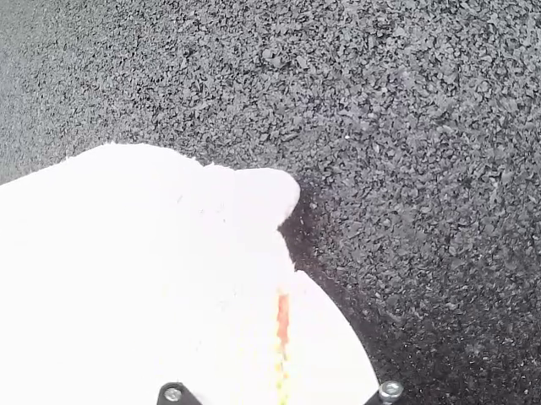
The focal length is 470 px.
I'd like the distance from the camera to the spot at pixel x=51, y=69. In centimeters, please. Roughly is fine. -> 16 centimeters
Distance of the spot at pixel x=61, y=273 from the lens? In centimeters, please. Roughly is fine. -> 12 centimeters
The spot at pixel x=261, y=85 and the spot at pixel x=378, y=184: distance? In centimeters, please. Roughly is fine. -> 4 centimeters
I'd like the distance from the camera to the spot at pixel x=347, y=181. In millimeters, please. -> 103 millimeters
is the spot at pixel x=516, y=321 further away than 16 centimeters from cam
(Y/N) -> N
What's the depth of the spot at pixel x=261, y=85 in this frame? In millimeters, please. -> 113 millimeters
